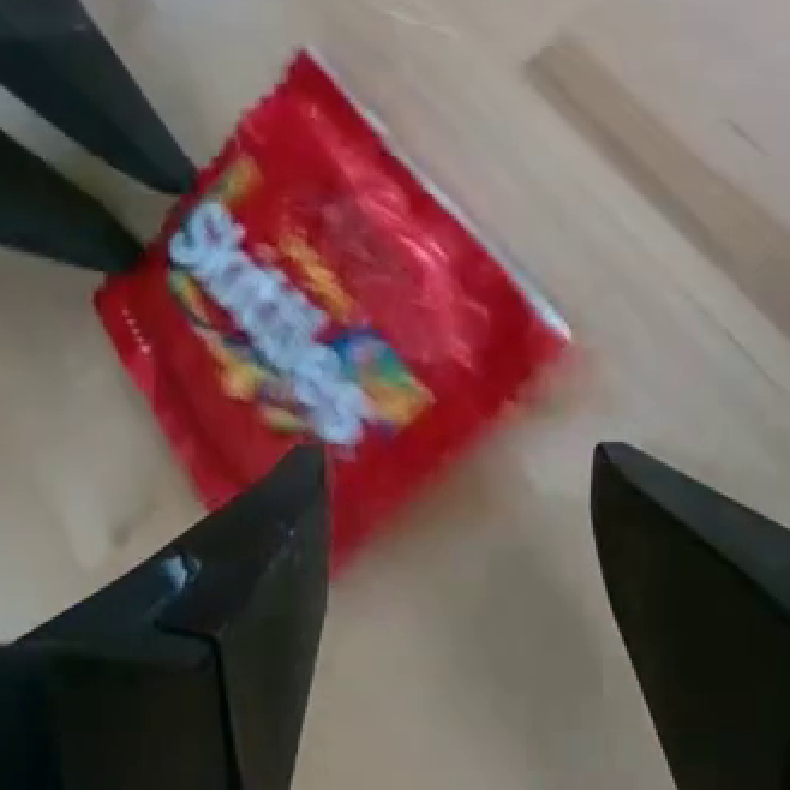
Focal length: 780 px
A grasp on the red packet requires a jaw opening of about 70 millimetres.
